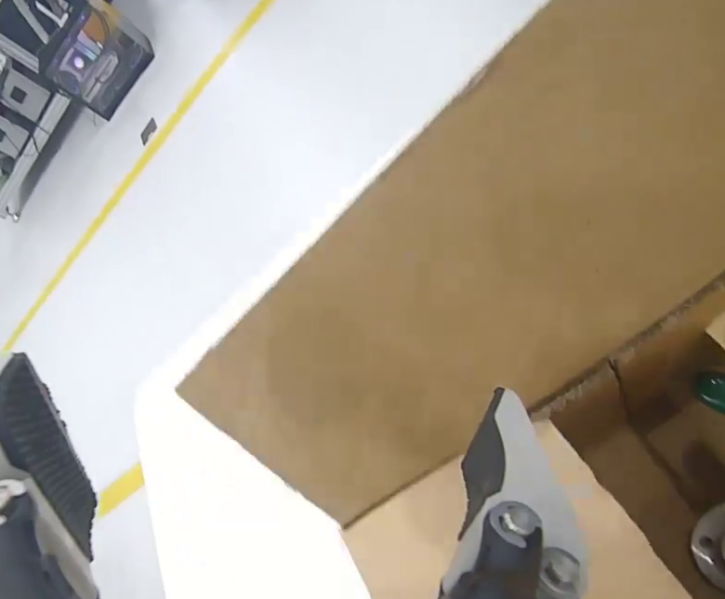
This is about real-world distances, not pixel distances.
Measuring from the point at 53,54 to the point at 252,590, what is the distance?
289.8 cm

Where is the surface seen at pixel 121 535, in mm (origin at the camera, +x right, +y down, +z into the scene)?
(-847, 837, 1349)

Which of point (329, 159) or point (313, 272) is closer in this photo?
point (313, 272)

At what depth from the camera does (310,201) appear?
1448 mm

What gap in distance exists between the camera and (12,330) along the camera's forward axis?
7.892 ft

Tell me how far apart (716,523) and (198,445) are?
0.482m

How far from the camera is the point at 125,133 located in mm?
2337

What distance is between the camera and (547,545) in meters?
0.086

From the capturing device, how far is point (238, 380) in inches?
7.81

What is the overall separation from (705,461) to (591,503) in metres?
0.170

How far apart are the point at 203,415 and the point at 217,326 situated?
387 mm

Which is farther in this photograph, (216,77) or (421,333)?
(216,77)

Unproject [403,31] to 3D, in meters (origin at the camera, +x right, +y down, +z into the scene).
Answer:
(0.117, -0.806, 1.500)

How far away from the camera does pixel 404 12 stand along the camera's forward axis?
5.003 feet

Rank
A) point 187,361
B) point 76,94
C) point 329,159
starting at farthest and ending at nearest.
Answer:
point 76,94 → point 329,159 → point 187,361

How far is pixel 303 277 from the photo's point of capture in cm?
18.8

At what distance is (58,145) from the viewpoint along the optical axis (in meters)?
2.873

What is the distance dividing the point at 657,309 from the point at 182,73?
8.131 feet

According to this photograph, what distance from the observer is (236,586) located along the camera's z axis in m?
0.424

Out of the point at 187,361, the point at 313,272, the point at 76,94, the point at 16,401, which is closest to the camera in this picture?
the point at 16,401

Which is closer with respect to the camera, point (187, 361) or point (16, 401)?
point (16, 401)

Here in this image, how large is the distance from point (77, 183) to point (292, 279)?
9.576 feet

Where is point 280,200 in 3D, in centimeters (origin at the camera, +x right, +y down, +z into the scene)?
(-27.4, -33.1, 152.5)
